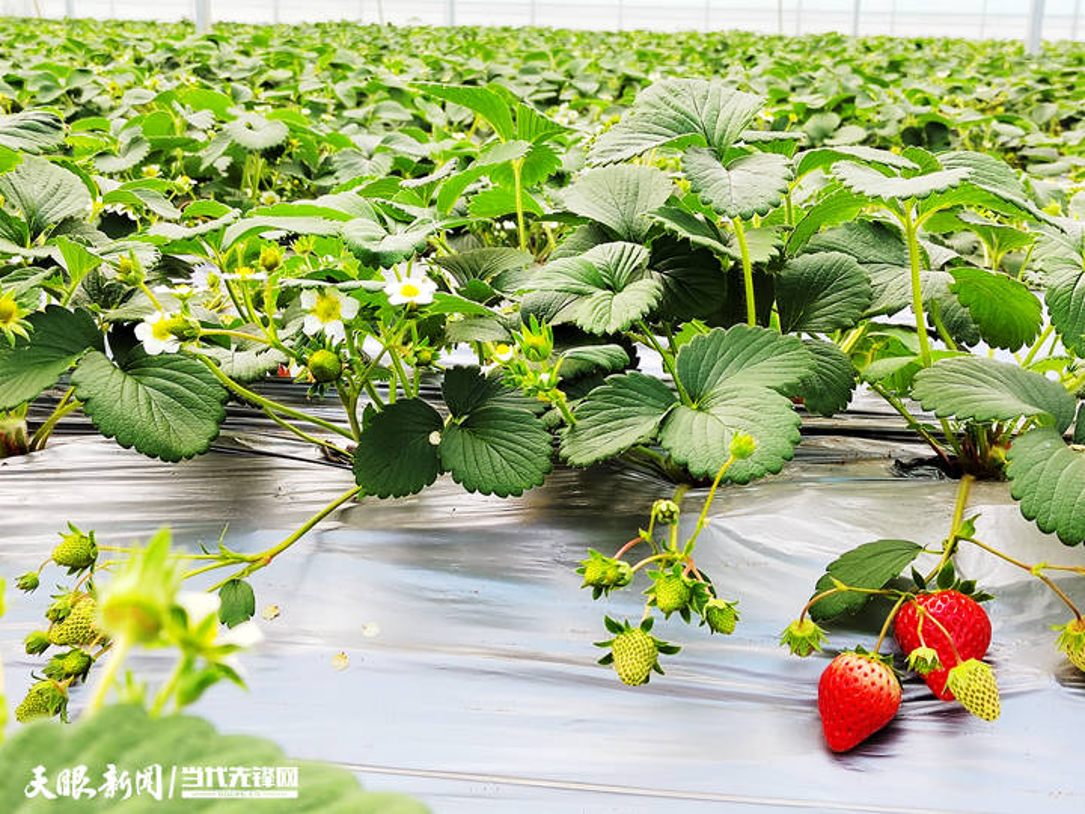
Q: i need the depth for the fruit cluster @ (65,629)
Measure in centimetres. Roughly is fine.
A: 53 cm
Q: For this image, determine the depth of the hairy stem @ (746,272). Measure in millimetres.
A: 629 mm
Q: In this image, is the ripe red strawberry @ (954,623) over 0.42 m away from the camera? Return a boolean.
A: True
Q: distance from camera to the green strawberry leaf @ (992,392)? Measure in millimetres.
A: 568 mm
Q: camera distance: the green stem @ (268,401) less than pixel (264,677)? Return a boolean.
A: False
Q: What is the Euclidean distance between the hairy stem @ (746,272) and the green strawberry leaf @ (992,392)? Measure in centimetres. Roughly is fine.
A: 12 cm
